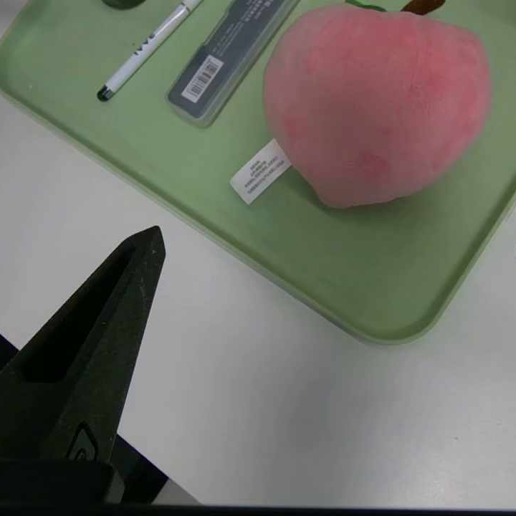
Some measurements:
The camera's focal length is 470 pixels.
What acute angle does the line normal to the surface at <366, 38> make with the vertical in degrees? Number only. 7
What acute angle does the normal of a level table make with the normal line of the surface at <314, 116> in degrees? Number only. 43
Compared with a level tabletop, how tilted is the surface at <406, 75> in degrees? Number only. 20
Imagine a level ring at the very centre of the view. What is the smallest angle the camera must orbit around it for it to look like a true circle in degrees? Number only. 17
